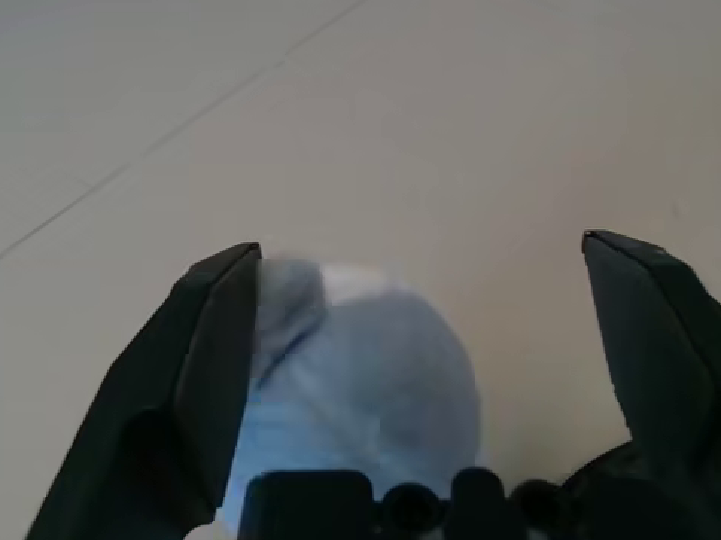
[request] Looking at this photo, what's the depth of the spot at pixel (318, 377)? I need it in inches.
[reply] around 4.9in
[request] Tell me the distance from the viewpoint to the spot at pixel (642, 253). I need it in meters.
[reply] around 0.107m
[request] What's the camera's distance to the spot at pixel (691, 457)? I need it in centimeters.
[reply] around 8.1cm
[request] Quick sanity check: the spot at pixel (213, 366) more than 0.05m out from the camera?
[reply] yes
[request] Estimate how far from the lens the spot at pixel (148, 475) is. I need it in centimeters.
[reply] around 8.3cm
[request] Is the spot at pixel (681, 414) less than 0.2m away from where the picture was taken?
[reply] yes
